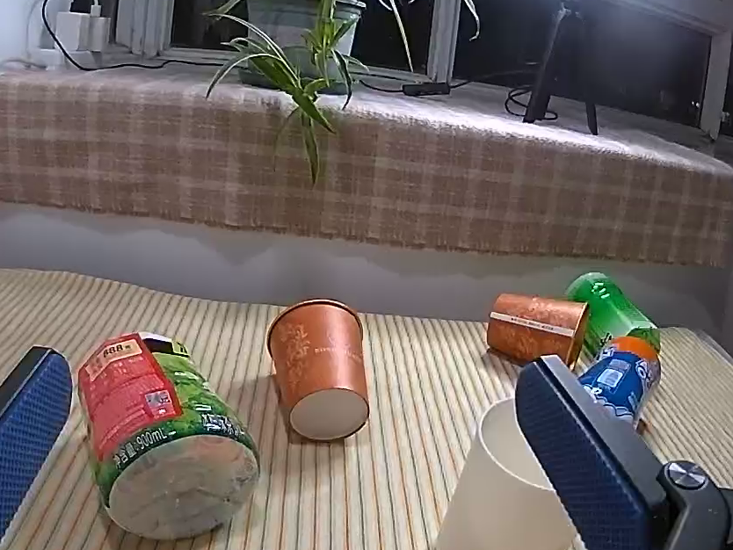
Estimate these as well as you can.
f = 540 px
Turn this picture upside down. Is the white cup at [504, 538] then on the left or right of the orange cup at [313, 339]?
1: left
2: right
1: left
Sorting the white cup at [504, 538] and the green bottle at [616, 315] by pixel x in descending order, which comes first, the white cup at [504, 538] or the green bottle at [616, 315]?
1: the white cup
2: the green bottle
2: the green bottle
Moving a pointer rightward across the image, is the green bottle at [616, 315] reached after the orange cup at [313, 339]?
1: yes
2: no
1: yes
